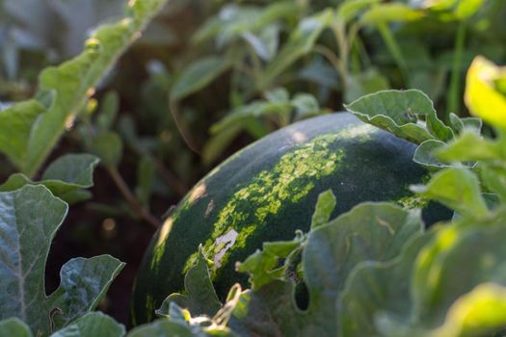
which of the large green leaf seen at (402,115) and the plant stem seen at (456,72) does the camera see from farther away the plant stem
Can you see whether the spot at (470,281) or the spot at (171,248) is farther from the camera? the spot at (171,248)
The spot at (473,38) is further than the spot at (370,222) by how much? 67.4 centimetres
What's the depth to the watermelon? 82.4 centimetres
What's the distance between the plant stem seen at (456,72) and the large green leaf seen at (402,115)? 40.6 centimetres
